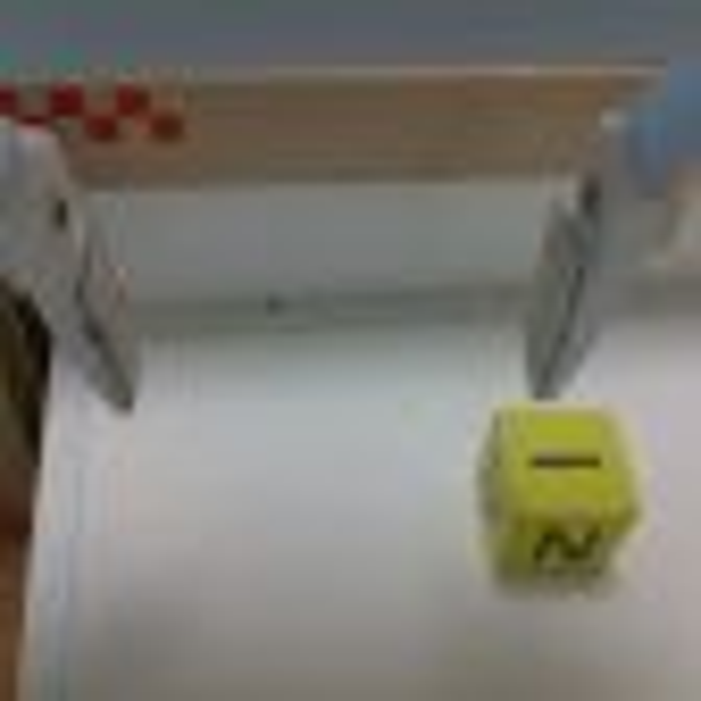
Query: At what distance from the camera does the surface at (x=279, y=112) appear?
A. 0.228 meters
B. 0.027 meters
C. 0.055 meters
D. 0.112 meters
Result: A
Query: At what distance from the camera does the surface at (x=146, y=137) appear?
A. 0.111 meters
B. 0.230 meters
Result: B
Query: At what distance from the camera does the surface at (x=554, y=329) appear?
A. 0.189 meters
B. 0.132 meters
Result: A
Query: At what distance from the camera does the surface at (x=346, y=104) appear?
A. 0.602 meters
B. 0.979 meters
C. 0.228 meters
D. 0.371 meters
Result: C
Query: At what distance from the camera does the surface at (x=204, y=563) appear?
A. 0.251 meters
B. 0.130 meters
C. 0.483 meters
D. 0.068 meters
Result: A
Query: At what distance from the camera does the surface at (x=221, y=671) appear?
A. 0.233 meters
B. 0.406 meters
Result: A
